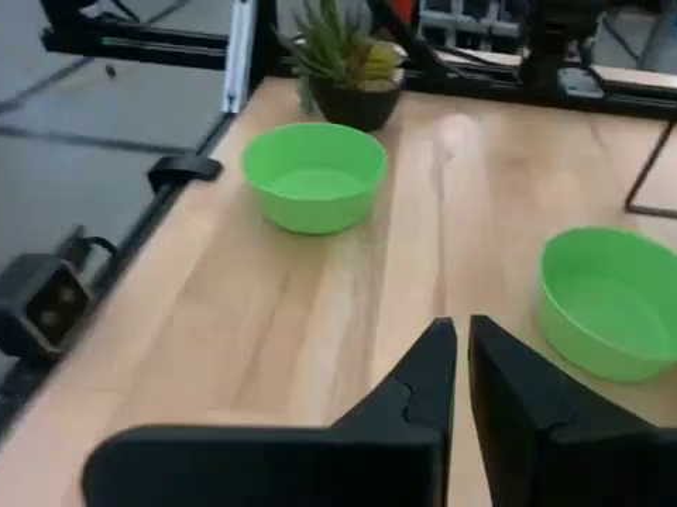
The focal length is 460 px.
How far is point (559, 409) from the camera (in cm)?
6.2
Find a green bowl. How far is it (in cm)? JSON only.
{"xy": [315, 162], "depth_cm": 40.7}
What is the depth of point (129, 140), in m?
1.717
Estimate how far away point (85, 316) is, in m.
0.272
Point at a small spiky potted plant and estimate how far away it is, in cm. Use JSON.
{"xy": [346, 62], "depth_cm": 42.5}
